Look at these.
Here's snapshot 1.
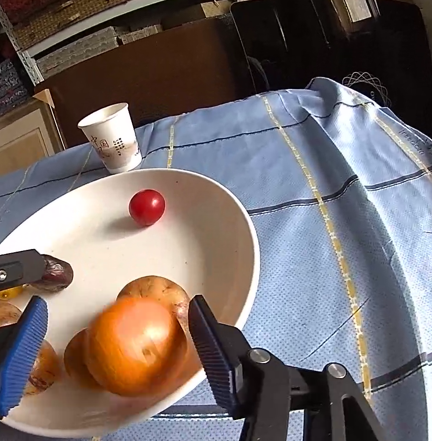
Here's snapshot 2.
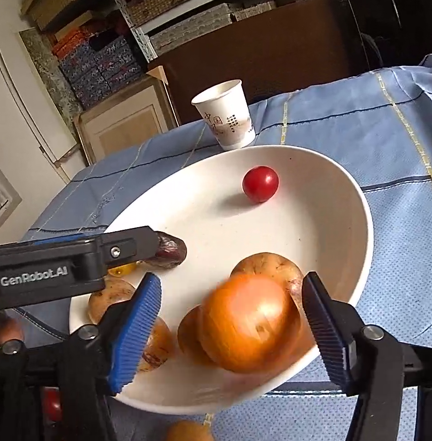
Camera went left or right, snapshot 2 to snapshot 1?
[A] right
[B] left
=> [A]
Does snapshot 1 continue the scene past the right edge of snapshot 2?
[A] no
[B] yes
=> [B]
